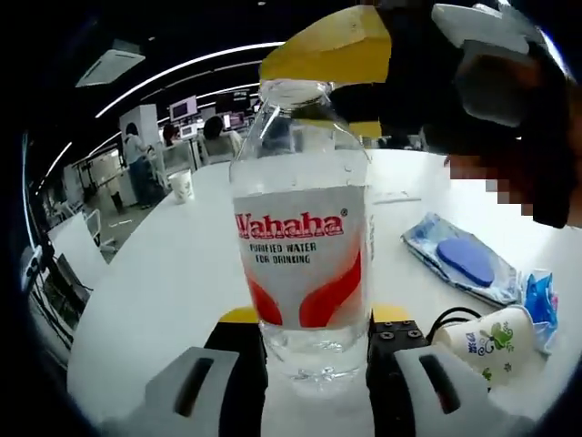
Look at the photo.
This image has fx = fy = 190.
Give me the direct distance from the spot at (224,103) to the spot at (217,269). Report lengths in mm. No need to be exact. Reply in plain English.
Answer:
I'd say 3237 mm.
How far does the camera sit from the spot at (277,277), in mm? No need to be exact. Reply in plain English.
Answer:
Somewhere near 66 mm.
Please report the distance between the lens and the spot at (166,341). Report lengths in mm. No need to be exact. Reply in plain English.
Answer:
Around 142 mm.
What's the depth of the spot at (186,319) in this frame, in mm? No need to be exact. Reply in plain English.
Answer:
Depth: 174 mm.
